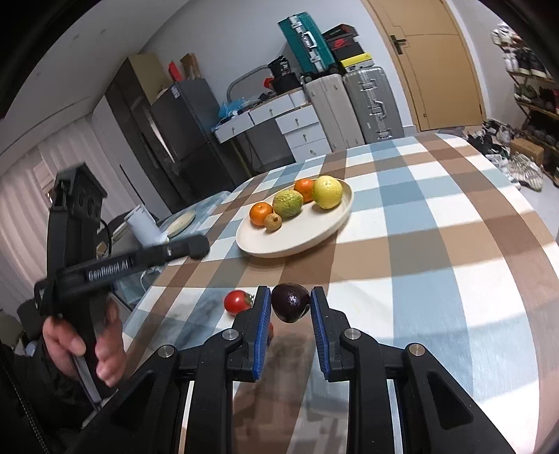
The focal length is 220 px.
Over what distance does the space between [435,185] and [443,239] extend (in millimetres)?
127

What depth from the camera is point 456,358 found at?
0.104m

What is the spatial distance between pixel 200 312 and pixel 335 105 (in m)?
1.717

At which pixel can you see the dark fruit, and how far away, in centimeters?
(290,303), 12.5 centimeters

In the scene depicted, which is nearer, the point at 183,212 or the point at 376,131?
the point at 183,212

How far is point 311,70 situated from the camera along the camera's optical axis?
131.0 cm

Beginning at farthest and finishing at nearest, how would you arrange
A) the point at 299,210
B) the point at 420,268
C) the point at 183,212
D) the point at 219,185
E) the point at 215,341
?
the point at 219,185
the point at 183,212
the point at 299,210
the point at 420,268
the point at 215,341

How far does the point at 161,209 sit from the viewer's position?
2890 mm

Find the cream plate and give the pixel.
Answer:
[324,230]

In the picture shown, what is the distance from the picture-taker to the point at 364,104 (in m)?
1.343

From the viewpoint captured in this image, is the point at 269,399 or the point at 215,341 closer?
the point at 215,341

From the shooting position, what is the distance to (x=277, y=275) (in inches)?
10.52

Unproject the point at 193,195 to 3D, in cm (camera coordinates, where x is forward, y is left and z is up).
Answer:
(254.3, 125.6, 60.2)

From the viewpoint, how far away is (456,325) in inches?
4.88

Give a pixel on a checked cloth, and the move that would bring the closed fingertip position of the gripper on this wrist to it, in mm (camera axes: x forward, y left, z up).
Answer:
(437, 224), offset (83, -175, 57)

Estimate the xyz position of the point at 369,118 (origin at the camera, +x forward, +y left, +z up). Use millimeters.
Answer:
(1407, -631, 969)

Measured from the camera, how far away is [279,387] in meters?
0.151

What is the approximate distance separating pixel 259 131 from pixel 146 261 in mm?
2405

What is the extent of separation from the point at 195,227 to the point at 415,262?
870 mm

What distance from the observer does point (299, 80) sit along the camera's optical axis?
4.709ft
